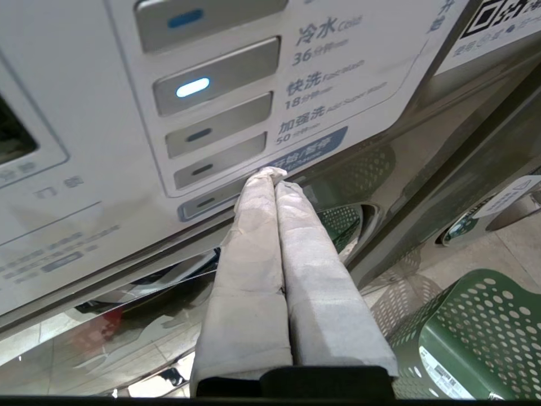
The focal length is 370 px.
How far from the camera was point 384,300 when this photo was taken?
3.273 ft

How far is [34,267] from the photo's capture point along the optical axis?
5.32 inches

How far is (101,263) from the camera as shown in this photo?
0.509 feet

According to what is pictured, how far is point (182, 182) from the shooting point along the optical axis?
14.5 centimetres

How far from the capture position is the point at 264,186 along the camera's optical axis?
15.4cm

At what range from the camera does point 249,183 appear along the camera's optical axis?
6.24 inches

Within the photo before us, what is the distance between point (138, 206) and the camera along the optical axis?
0.143 metres

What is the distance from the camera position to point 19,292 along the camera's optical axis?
13.9 cm

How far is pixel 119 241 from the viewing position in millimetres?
151

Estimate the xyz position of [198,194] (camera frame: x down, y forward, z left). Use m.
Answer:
(-0.003, 0.154, 0.031)
